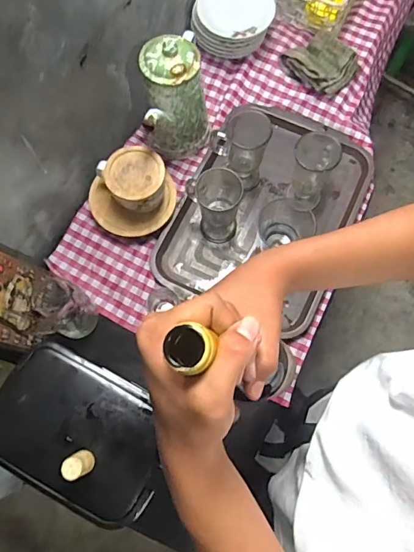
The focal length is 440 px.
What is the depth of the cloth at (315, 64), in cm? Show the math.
Edges: (288, 50), (340, 90)
Actual size ~ 13.1 cm
Size in the image = sqrt((340 - 288)**2 + (90 - 50)**2) = 66 px
Distance = focal length * actual size / size in the image = 440 * 13.1 / 66 = 87.3 cm
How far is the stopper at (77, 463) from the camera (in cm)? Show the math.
Edges: (60, 475), (94, 456)
Actual size ~ 3.9 cm
Size in the image = sqrt((94 - 60)**2 + (475 - 456)**2) = 39 px
Distance = focal length * actual size / size in the image = 440 * 3.9 / 39 = 44.0 cm
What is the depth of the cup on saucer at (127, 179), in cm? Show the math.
Edges: (97, 169), (165, 169)
Actual size ~ 12.0 cm
Size in the image = 165 - 97 = 68 px
Distance = focal length * actual size / size in the image = 440 * 12.0 / 68 = 77.6 cm
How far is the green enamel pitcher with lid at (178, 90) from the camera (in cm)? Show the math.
Edges: (164, 34), (182, 159)
Actual size ~ 22.2 cm
Size in the image = sqrt((182 - 164)**2 + (159 - 34)**2) = 126 px
Distance = focal length * actual size / size in the image = 440 * 22.2 / 126 = 77.5 cm
